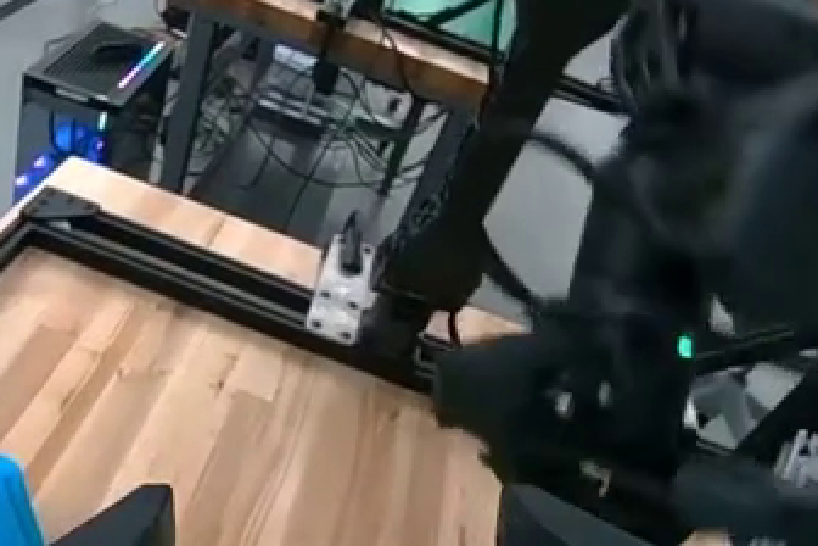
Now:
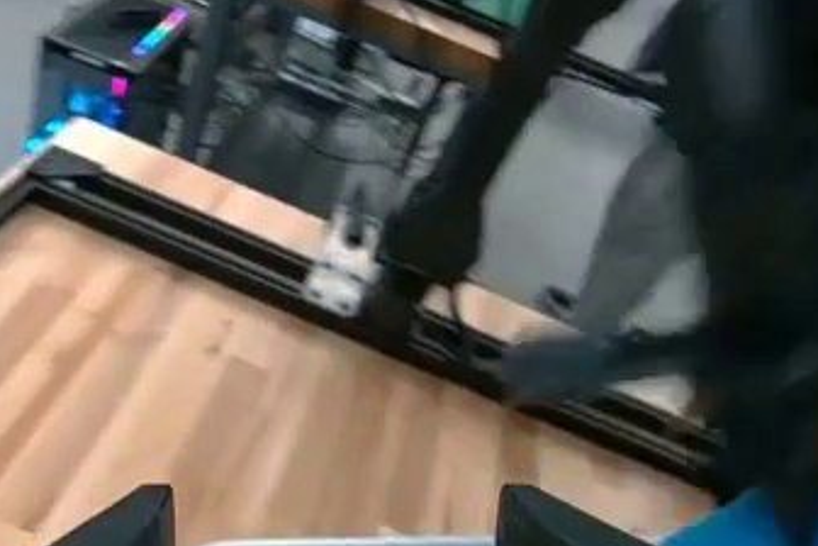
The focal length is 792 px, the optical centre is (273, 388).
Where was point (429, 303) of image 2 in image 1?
[431, 329]
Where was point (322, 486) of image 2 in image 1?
[336, 517]
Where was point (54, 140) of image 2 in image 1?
[47, 179]
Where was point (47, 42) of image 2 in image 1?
[28, 79]
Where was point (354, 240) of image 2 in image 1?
[351, 268]
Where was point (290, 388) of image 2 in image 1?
[298, 420]
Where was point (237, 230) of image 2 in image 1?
[235, 263]
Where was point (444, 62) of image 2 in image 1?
[422, 83]
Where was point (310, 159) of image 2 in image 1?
[294, 184]
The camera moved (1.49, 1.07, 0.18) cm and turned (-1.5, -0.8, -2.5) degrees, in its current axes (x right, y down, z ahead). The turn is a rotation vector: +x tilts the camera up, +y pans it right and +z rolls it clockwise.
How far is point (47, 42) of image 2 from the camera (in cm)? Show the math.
Match in image 1: (28, 79)
Lens distortion: small
With the camera's turn undone = (28, 79) rotated by (1.5, 0.8, 2.5) degrees = (52, 46)
Disparity in x = 52 - 47 = 5 px, too small to triangulate
Depth ≈ 187.6 cm
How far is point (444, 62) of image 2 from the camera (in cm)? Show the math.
Match in image 1: (422, 83)
Lens distortion: small
With the camera's turn undone = (422, 83) rotated by (1.5, 0.8, 2.5) degrees = (449, 65)
Disparity in x = 449 - 444 = 5 px, too small to triangulate
Depth ≈ 162.7 cm
